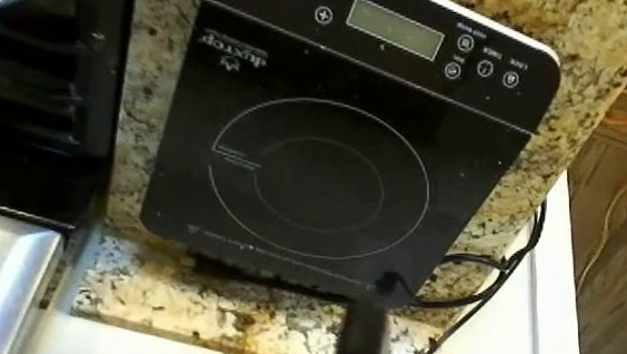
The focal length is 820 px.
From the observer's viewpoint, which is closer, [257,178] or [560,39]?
[560,39]

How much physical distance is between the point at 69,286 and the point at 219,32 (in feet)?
1.268

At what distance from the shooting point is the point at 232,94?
0.728 meters

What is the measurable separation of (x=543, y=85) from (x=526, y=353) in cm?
49.7

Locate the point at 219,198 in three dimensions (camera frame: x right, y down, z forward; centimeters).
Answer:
(-8.8, 2.2, 82.3)

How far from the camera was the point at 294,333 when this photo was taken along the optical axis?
0.960 metres

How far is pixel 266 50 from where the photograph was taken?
0.692 m

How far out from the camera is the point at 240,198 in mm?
819

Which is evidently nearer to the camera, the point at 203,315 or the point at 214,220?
the point at 214,220

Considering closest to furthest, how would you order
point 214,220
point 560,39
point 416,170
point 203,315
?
point 560,39
point 416,170
point 214,220
point 203,315

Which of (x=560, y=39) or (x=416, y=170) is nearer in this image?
(x=560, y=39)

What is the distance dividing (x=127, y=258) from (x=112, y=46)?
0.280 m

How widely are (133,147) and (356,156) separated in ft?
0.823

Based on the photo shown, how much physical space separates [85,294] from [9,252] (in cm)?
15.7

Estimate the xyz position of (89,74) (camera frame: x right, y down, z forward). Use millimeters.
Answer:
(-201, -92, 816)

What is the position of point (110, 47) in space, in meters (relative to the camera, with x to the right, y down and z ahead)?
(-0.175, -0.113, 0.788)

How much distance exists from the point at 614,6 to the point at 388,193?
264 mm

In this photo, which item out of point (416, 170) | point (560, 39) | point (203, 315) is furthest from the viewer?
point (203, 315)

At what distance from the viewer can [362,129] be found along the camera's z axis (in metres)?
0.733

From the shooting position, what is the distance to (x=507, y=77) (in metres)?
0.680

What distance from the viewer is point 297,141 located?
2.469 ft

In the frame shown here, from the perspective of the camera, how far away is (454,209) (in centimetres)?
78.4

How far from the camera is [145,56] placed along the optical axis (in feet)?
2.615
